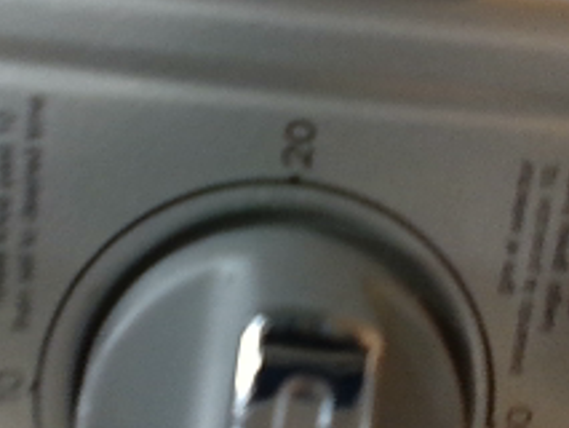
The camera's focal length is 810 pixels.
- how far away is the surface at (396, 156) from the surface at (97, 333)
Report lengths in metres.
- roughly 0.032 m
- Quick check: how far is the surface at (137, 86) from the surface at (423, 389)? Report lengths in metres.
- roughly 0.037 m
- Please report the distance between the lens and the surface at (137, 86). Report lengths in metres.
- roughly 0.070 m
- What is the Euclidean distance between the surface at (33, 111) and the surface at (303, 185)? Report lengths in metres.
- roughly 0.025 m
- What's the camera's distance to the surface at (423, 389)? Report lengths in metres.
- roughly 0.074 m
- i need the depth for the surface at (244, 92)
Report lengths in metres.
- roughly 0.071 m
